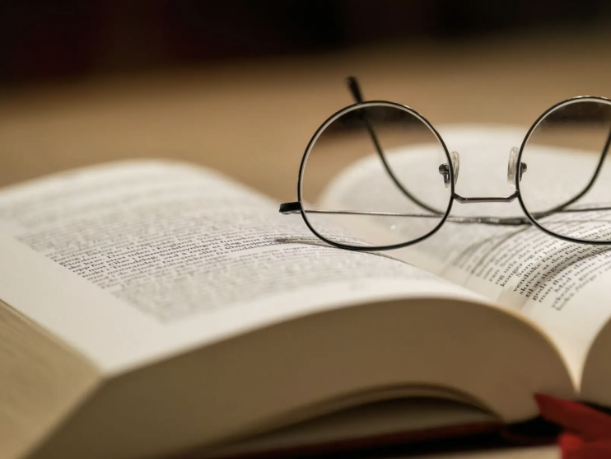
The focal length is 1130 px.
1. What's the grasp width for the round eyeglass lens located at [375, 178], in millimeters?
51 mm.
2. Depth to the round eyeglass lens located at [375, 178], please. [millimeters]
422 mm.
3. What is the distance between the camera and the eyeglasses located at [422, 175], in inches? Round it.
16 in.
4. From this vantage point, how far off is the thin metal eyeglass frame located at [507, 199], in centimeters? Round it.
36 cm.
